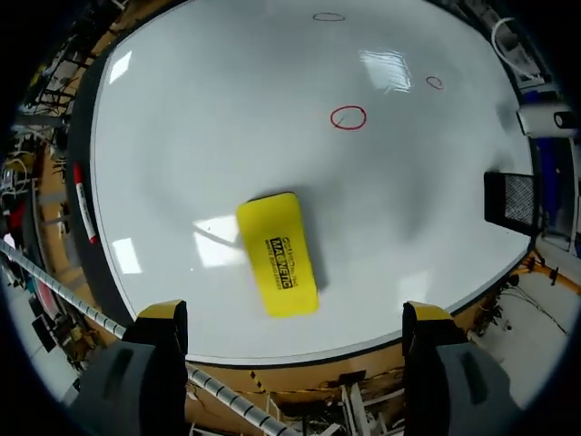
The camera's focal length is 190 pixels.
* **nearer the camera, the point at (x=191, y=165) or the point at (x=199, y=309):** the point at (x=191, y=165)
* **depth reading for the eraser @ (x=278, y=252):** 151 mm
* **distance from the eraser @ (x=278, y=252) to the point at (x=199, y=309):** 134 mm
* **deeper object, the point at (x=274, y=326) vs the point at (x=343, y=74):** the point at (x=274, y=326)
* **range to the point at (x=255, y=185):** 167 mm
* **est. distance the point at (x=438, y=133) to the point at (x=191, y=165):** 271 mm
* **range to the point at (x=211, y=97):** 148 mm
